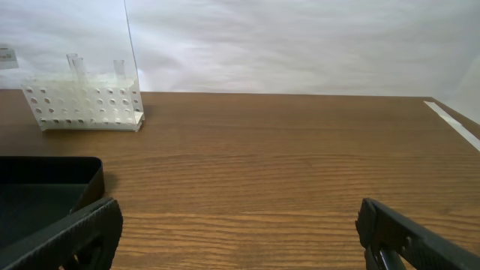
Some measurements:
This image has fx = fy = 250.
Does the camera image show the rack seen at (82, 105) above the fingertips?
Yes.

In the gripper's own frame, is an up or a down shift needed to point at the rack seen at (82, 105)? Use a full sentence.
In gripper coordinates, the vertical direction toward the rack seen at (82, 105) is down.

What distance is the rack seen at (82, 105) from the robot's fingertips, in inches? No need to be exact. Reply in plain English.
Straight-line range from the fingertips to the rack seen at (82, 105): 17 inches.

